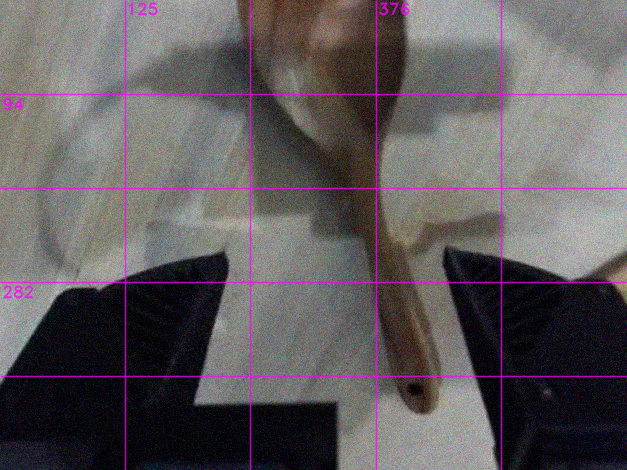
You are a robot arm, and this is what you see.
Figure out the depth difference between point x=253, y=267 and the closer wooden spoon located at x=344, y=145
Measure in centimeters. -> approximately 3.9 cm
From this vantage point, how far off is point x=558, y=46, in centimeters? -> approximately 21.2 cm
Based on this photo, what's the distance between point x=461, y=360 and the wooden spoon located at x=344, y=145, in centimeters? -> approximately 14.4 cm
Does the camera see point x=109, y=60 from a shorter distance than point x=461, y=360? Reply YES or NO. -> YES
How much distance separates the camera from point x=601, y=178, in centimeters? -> approximately 23.2 cm
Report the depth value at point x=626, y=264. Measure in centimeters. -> approximately 24.1 cm
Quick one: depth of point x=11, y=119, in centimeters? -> approximately 22.8 cm
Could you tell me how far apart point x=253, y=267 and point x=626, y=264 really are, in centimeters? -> approximately 19.4 cm
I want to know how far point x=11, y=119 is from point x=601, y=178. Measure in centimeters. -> approximately 28.6 cm
